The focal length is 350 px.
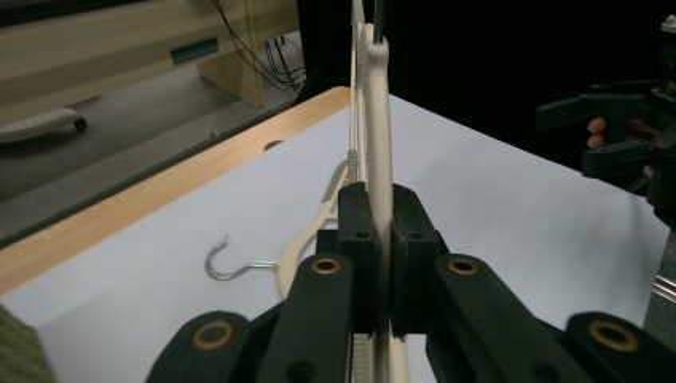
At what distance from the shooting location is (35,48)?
108.0 centimetres

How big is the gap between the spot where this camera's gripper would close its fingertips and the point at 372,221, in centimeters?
2.6

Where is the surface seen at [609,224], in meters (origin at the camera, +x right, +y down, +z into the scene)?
(0.346, 0.041, 0.437)

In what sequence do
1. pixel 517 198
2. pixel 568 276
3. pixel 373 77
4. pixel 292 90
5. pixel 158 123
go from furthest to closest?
1. pixel 292 90
2. pixel 158 123
3. pixel 517 198
4. pixel 568 276
5. pixel 373 77

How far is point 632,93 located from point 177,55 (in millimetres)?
1499

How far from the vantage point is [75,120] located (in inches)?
62.78

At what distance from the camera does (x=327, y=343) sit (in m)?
0.05

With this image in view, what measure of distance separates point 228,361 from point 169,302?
35.4 cm

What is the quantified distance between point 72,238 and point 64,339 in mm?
158

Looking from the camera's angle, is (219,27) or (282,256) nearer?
(282,256)

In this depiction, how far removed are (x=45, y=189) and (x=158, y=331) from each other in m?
1.43

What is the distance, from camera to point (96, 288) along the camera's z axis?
14.30 inches

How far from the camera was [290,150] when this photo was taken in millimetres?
543

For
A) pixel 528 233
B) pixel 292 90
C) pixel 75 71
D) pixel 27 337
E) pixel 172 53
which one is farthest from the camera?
pixel 292 90

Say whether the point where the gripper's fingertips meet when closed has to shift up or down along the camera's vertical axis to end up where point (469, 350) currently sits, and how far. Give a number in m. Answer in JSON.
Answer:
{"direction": "down", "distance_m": 0.018}

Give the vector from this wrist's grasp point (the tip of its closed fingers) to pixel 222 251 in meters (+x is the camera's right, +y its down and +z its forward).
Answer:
(-0.144, 0.062, 0.288)

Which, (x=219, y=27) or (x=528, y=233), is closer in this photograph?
(x=528, y=233)

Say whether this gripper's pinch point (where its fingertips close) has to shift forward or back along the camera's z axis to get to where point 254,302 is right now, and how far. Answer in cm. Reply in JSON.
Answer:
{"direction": "forward", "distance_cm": 24.1}

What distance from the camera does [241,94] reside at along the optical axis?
1.88 m

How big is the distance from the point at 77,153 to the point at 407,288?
6.128 ft

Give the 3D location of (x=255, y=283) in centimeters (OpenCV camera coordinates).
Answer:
(-8.9, 9.8, 37.2)

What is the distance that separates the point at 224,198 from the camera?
0.47 metres

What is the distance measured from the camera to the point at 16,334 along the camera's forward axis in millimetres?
284

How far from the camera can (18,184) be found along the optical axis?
4.505ft

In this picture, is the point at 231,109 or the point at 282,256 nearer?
the point at 282,256

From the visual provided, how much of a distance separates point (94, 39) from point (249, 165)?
1.08 meters

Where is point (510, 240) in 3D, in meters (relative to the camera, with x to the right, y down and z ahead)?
(0.209, 0.059, 0.418)
